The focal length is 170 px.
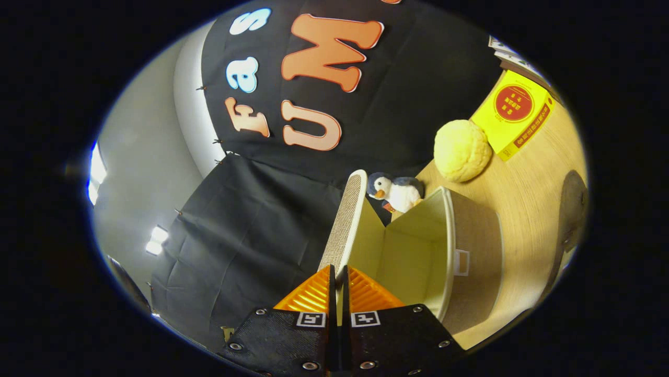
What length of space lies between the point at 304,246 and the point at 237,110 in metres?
0.97

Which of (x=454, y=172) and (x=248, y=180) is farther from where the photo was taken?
(x=248, y=180)

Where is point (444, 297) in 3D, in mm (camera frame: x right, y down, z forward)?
(105, 117, 117)

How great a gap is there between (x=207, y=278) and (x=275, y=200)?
2.373 feet

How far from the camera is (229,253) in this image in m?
0.77

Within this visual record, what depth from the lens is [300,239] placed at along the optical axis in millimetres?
916

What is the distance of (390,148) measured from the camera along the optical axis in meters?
0.69

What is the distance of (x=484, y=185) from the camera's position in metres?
0.29

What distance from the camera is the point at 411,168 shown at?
0.75m

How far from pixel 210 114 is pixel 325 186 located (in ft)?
3.40

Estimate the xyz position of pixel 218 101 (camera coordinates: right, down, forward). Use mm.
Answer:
(-725, -648, 679)

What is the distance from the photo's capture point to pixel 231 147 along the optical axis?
3.678ft

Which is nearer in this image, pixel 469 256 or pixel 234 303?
pixel 469 256

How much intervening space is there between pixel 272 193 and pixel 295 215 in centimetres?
23.2

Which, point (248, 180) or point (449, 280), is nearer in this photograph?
point (449, 280)

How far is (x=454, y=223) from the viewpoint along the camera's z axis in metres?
0.17

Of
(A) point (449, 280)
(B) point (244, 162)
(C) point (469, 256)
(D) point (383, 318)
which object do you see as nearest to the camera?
(D) point (383, 318)

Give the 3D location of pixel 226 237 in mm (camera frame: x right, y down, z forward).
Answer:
(-664, 286, 819)

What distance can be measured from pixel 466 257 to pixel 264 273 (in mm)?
903

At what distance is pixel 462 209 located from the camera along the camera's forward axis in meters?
0.18

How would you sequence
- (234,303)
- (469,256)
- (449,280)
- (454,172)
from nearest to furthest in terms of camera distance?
(449,280) < (469,256) < (454,172) < (234,303)

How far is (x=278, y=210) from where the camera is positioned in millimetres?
992

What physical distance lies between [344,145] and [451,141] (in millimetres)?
536
